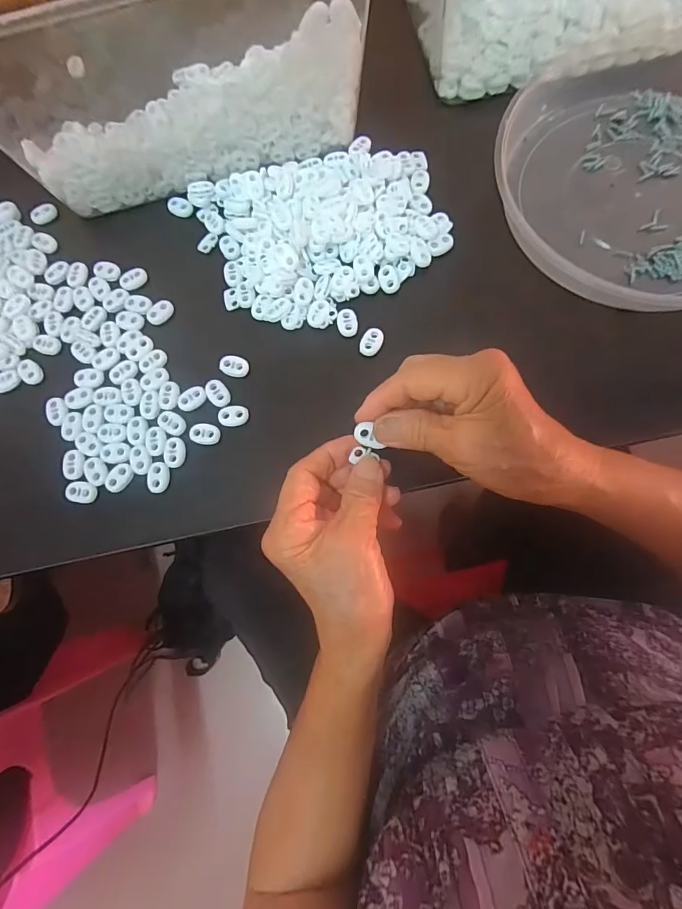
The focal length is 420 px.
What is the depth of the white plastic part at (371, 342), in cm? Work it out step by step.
Opposite edges: (371, 328), (371, 357)
Physical span: about 2.2 cm
Span in the image = 357 - 328 = 29 px
Distance = focal length * physical span / span in the image = 420 * 2.2 / 29 = 31.9 cm
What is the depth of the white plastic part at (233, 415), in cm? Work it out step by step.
Opposite edges: (217, 416), (249, 416)
Physical span: about 2.3 cm
Span in the image = 249 - 217 = 32 px
Distance = focal length * physical span / span in the image = 420 * 2.3 / 32 = 30.2 cm
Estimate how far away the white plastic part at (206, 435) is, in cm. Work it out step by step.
Opposite edges: (188, 434), (220, 434)
Physical span: about 2.4 cm
Span in the image = 220 - 188 = 32 px
Distance = focal length * physical span / span in the image = 420 * 2.4 / 32 = 31.5 cm
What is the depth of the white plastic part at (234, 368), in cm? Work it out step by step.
Opposite edges: (218, 367), (249, 367)
Physical span: about 2.4 cm
Span in the image = 249 - 218 = 31 px
Distance = focal length * physical span / span in the image = 420 * 2.4 / 31 = 32.5 cm
